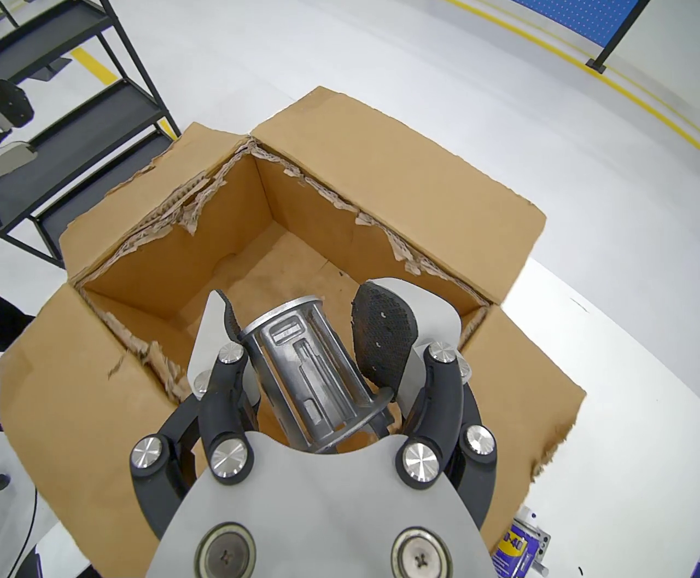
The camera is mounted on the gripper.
the spot at (430, 143) depth: 28.0 centimeters
the spot at (495, 333) distance from viewpoint: 21.8 centimeters
closer: the spot at (273, 82) or the spot at (223, 224): the spot at (223, 224)
camera depth of the spot at (517, 33): 179.4 centimeters
which nearer the spot at (515, 53) or the spot at (411, 166): the spot at (411, 166)
line length the spot at (430, 143) to the spot at (273, 82): 172.2 centimeters
d(the spot at (495, 333), the spot at (411, 166)): 17.9 centimeters
